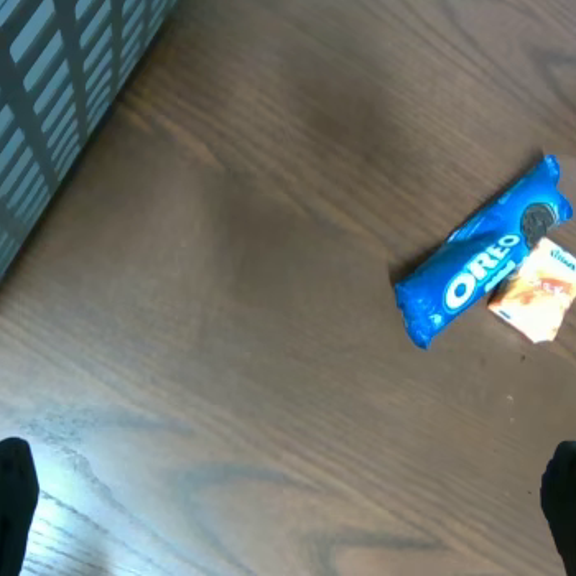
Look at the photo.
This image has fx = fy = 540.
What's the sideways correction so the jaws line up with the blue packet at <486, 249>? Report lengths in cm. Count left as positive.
-15.4

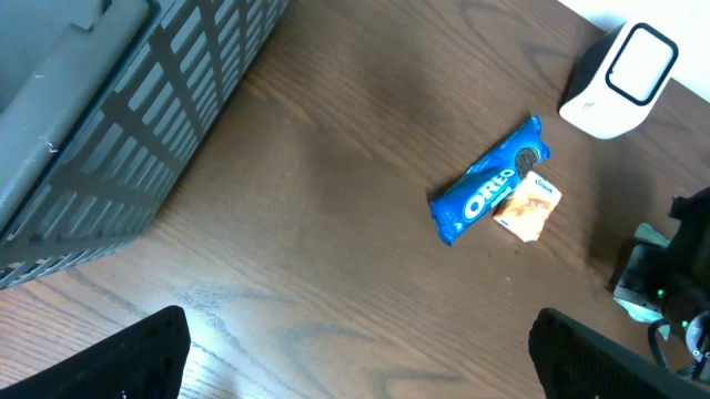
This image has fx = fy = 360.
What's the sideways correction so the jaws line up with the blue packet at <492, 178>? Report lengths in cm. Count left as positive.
-15.4

